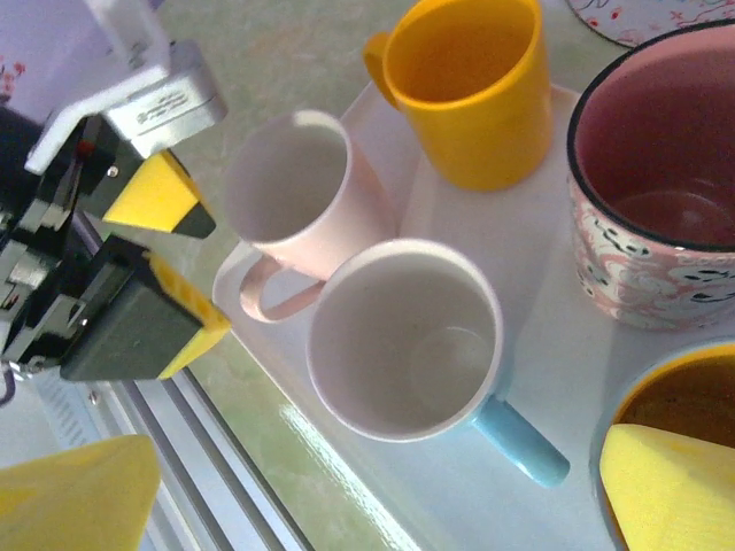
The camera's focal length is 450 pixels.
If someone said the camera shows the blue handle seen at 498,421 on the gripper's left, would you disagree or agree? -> disagree
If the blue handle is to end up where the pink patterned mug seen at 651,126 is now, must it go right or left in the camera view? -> right
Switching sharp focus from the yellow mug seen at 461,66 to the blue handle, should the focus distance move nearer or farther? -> nearer
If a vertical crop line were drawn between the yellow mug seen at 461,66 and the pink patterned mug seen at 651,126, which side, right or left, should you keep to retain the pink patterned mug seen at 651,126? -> right
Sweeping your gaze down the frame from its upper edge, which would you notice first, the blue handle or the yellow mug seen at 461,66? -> the yellow mug
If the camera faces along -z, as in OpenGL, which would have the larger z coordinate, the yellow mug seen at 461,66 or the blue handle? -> the blue handle
